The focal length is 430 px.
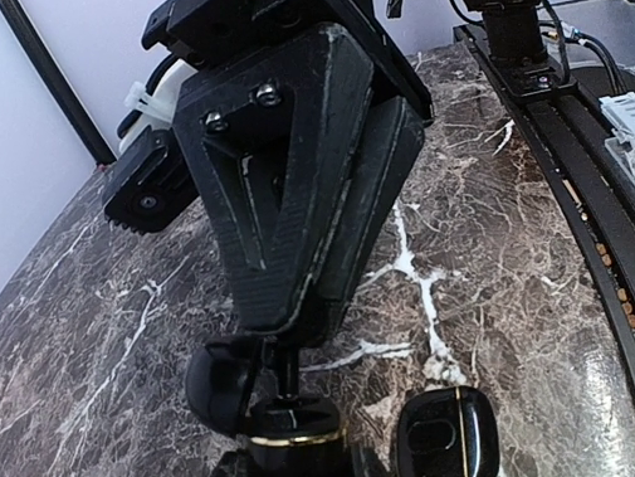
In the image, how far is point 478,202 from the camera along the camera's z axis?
29.5cm

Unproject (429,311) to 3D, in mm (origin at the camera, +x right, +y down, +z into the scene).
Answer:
(65, 42, 241)

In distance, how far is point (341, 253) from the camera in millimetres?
119

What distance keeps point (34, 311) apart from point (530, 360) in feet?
1.658

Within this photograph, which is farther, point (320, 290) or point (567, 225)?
point (567, 225)

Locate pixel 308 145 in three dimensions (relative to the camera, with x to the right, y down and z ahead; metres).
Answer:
(-0.002, -0.023, 0.104)

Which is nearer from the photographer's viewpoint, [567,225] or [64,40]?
[567,225]

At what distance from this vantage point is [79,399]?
290mm

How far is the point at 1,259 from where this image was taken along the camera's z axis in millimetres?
566

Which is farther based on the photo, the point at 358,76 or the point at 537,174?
the point at 537,174

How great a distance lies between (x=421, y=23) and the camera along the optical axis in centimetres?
60.5

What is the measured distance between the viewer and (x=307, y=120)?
105 mm

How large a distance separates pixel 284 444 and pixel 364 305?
193 mm

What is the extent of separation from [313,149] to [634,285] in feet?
0.666

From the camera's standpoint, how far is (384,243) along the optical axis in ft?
0.983

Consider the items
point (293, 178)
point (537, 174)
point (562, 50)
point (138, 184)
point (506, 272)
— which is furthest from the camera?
point (562, 50)

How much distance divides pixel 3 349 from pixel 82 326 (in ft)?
0.492

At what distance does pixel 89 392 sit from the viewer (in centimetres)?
29.3

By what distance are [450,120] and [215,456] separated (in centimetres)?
34.8

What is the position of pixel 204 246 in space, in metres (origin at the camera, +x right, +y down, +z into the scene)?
(-0.105, 0.007, 0.390)

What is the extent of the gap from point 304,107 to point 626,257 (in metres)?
0.214

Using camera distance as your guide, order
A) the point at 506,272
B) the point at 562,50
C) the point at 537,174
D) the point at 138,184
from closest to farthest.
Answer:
1. the point at 138,184
2. the point at 506,272
3. the point at 537,174
4. the point at 562,50

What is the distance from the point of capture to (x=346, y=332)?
25.3 cm
